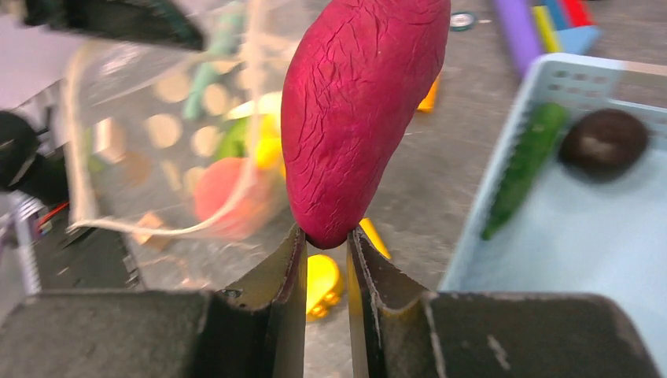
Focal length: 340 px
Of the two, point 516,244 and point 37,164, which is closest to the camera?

point 516,244

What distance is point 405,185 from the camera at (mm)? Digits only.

370

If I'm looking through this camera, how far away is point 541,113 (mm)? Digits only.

329

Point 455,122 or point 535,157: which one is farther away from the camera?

point 455,122

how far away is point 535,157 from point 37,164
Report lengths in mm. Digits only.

582

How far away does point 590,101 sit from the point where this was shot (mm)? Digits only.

312

